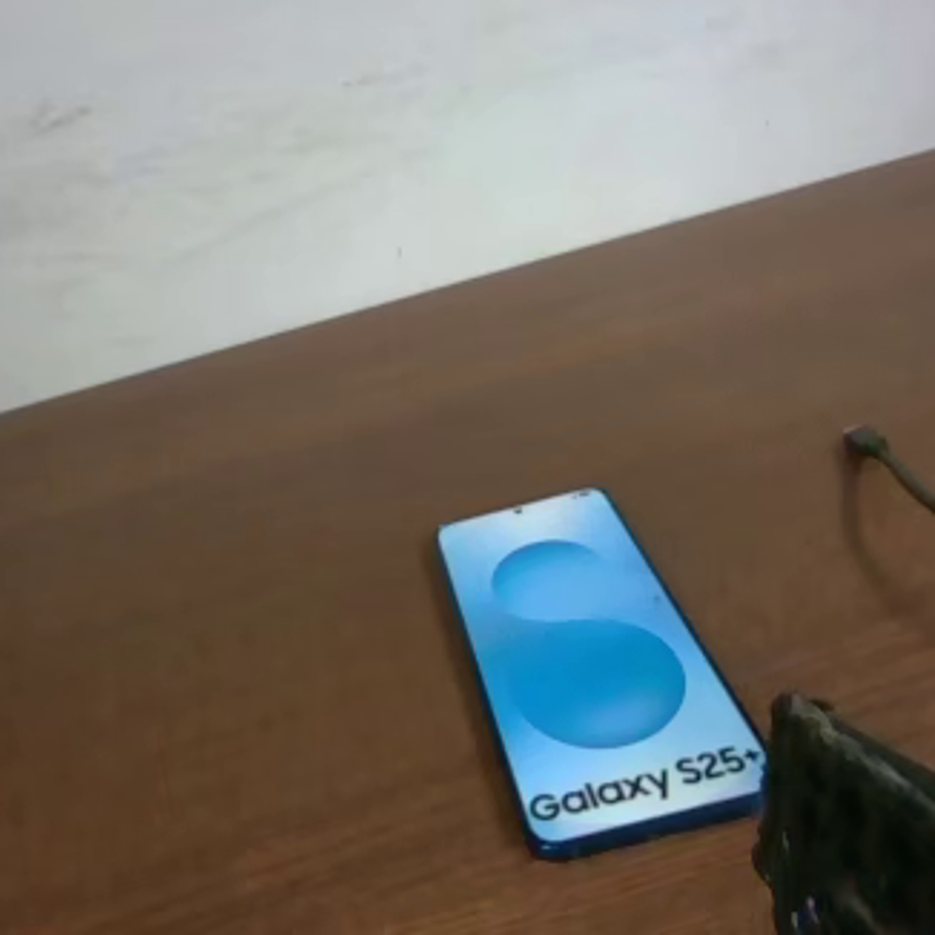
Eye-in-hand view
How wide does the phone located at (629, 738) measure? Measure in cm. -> About 7.4cm.
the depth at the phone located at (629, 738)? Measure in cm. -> About 28.6cm.
